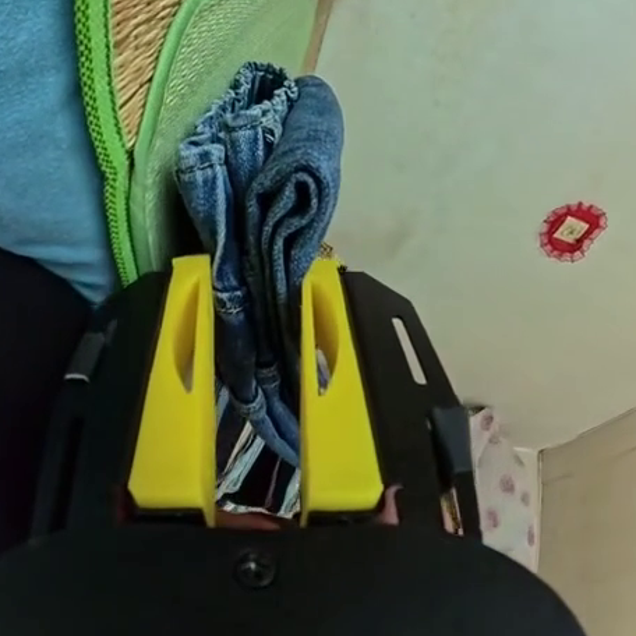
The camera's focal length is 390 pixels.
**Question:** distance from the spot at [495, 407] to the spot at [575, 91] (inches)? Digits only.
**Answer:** 102.5

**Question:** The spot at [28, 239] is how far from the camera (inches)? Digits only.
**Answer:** 8.5

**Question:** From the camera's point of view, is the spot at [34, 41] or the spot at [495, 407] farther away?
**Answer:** spot at [495, 407]

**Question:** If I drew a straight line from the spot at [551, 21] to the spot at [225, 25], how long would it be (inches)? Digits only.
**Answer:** 55.2

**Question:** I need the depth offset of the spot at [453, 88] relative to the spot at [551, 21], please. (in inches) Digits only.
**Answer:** 12.3

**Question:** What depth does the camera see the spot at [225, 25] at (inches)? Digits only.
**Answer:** 11.3

